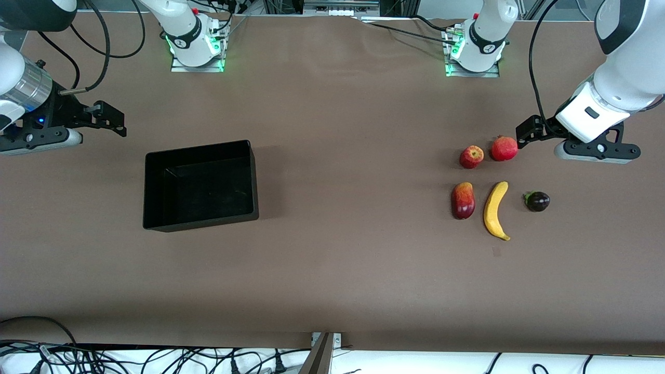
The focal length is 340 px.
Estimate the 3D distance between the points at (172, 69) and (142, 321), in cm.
87.4
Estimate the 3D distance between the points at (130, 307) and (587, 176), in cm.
150.1
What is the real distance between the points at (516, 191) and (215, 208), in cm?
97.9
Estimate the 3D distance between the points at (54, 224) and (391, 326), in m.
1.094
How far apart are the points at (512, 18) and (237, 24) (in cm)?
97.2
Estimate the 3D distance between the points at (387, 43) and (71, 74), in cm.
118.3
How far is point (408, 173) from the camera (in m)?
1.130
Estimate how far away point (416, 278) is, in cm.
101.9
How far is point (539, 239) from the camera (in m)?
1.057
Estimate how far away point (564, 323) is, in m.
0.979
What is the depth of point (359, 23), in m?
1.298
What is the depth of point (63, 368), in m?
0.947
